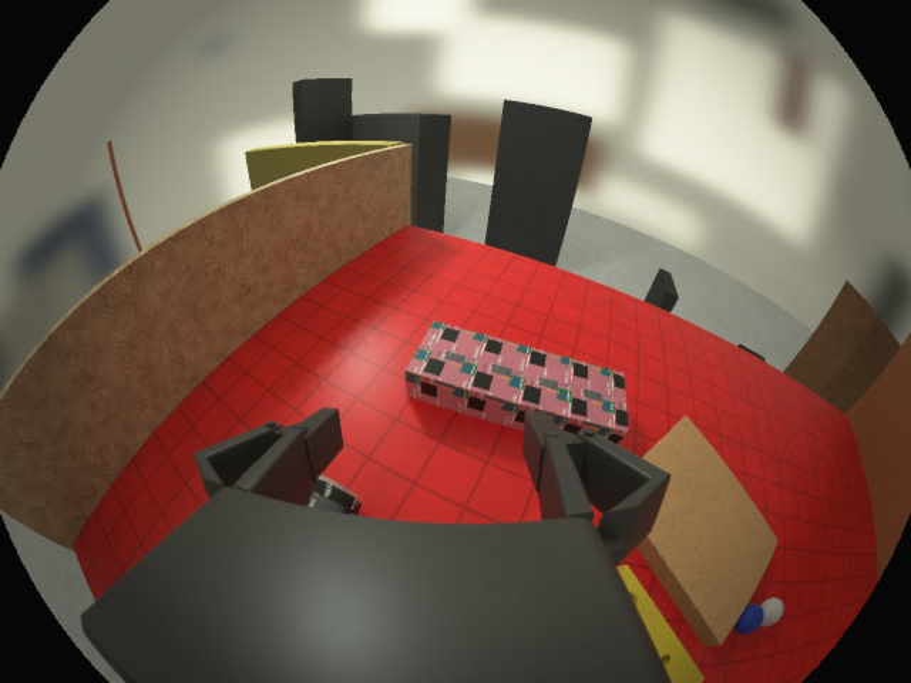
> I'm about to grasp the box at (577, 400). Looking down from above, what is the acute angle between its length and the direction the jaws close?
Around 16°.
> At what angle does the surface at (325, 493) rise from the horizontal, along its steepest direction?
Around 27°.
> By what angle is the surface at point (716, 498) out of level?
Around 0°.
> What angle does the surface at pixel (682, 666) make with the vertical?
Around 90°.
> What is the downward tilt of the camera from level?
Around 44°.
